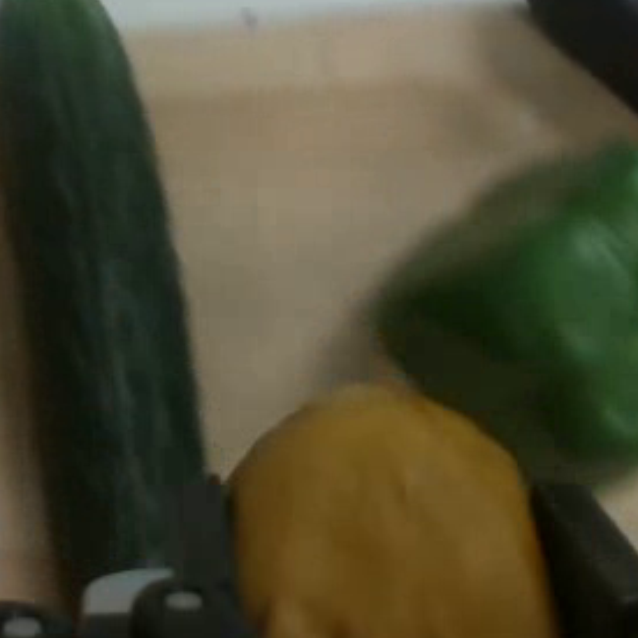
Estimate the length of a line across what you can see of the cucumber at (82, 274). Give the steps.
True span: about 3.7 cm
Opposite edges: (21, 284), (177, 261)
Span in the image = sqrt((177 - 21)^2 + (284 - 261)^2) = 158 px
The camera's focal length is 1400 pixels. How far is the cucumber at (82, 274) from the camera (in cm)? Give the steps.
Depth = focal length * true span / span in the image = 1400 * 3.7 / 158 = 32.8 cm
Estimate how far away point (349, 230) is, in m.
0.349
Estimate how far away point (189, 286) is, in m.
0.349
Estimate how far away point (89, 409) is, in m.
0.306
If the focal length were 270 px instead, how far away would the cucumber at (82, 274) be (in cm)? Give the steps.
Depth = focal length * true span / span in the image = 270 * 3.7 / 158 = 6.3 cm
